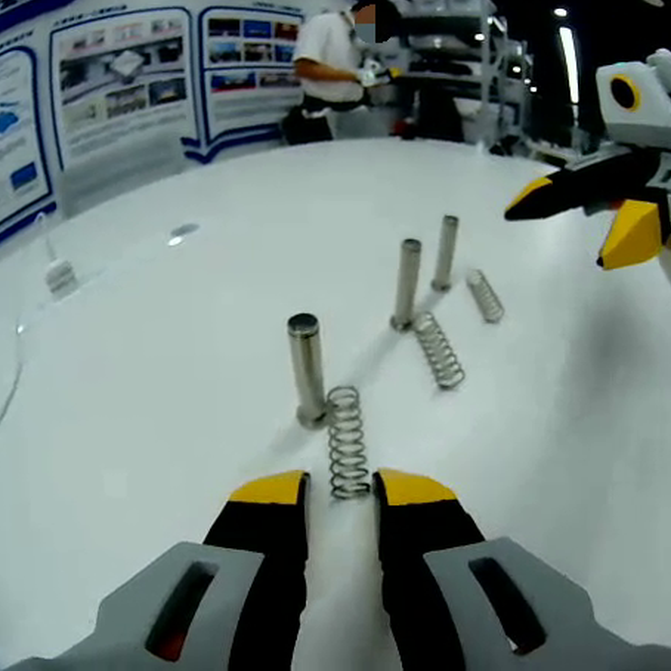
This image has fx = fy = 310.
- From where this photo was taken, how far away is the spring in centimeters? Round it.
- 14 centimeters from the camera.
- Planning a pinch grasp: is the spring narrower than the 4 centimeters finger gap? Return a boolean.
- True
